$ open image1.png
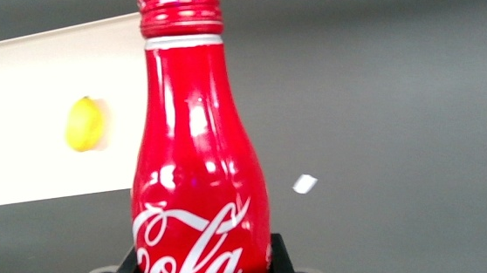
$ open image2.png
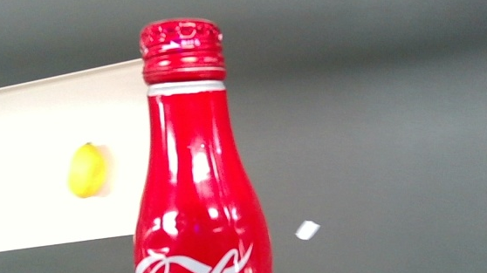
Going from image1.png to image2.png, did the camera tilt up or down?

up

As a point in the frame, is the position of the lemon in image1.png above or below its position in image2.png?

above

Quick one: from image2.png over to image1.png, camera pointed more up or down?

down

